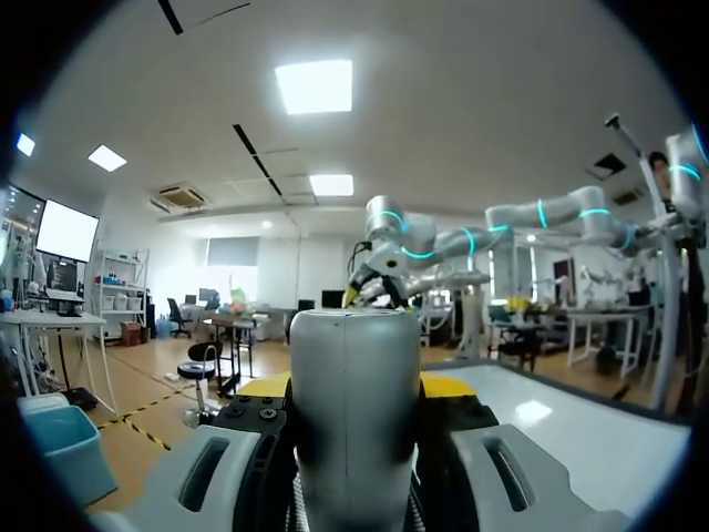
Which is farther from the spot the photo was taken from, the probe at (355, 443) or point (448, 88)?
point (448, 88)
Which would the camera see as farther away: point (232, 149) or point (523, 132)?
point (232, 149)
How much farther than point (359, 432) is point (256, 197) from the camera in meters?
3.49
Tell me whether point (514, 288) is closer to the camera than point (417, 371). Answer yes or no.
no
